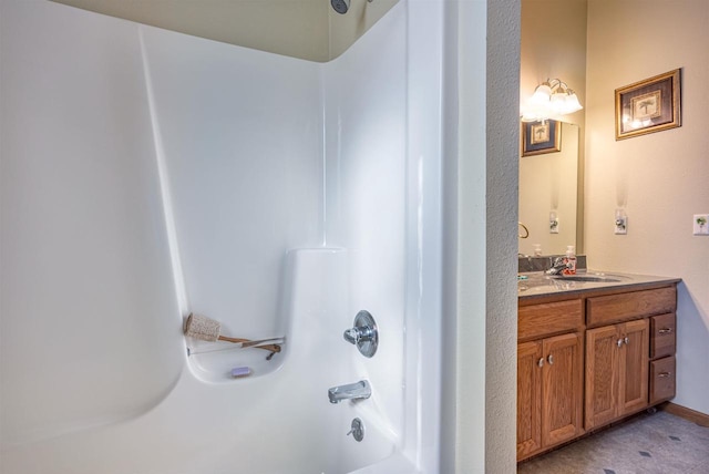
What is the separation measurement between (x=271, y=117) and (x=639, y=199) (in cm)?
232

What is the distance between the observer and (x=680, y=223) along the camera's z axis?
2.03 meters

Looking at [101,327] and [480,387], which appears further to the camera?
[101,327]

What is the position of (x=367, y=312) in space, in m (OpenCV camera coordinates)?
(0.04, 0.24, 1.12)

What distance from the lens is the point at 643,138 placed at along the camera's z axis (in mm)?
2191

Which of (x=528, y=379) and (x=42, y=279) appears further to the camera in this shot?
(x=528, y=379)

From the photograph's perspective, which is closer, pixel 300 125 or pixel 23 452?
pixel 23 452

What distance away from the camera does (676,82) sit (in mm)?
2045

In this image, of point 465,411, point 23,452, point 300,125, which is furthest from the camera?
point 300,125

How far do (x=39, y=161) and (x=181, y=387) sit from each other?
819 millimetres

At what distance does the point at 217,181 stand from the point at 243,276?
37 cm

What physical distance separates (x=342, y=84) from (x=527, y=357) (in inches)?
53.9

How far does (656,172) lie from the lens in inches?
84.0

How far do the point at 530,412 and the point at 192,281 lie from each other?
1494mm

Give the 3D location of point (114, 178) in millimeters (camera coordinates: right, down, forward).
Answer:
(-784, -190, 1134)

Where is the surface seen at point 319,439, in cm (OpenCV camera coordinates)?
(-12, 71, 122)

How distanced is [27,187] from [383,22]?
1175 mm

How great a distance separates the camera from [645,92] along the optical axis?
2180 millimetres

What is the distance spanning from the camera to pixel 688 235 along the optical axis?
1999mm

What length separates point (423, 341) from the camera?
0.76 meters

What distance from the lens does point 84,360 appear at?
3.53 ft

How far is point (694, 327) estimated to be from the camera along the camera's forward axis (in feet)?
6.55

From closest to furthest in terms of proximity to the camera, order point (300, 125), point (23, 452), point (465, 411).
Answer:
point (465, 411)
point (23, 452)
point (300, 125)
